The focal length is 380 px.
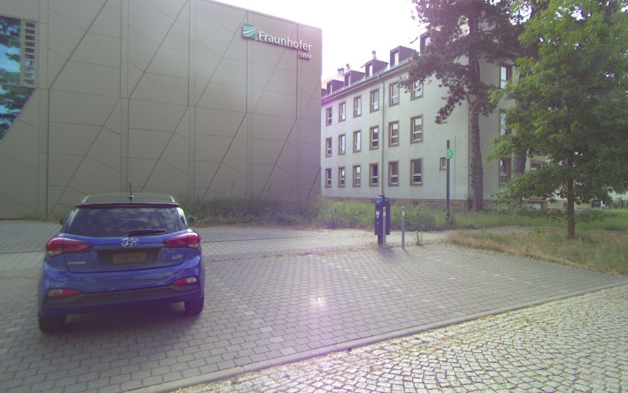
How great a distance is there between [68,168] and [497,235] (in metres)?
16.1

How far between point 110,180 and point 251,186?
6086 mm

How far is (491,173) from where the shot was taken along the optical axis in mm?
27584

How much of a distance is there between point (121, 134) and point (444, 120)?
21654mm

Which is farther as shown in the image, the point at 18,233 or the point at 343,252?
the point at 18,233

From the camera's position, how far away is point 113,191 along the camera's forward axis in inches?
639

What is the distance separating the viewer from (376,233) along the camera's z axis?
35.5 ft

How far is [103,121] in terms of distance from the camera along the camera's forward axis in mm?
16003

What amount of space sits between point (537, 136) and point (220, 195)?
11.6 metres

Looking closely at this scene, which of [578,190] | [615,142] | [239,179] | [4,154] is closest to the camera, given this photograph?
[578,190]

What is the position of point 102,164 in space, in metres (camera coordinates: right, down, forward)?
(-8.80, -1.30, 16.04)

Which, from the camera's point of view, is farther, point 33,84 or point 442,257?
point 33,84

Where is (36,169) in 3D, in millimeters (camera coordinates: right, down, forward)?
(-10708, -996, 15018)

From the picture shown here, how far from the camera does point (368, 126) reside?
36.6 metres

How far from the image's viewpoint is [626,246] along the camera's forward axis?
27.2ft

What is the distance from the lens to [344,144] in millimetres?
40466

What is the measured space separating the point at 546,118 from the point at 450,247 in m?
4.42

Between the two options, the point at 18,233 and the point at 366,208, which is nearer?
the point at 18,233

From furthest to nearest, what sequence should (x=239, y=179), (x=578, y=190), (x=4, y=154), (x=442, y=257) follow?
(x=239, y=179)
(x=4, y=154)
(x=578, y=190)
(x=442, y=257)

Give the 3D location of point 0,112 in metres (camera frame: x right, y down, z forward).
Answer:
(-27.79, -7.14, 34.55)

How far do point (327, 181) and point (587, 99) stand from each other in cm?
3468

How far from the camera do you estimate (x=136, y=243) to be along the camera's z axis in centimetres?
421

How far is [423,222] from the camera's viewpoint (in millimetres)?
14591
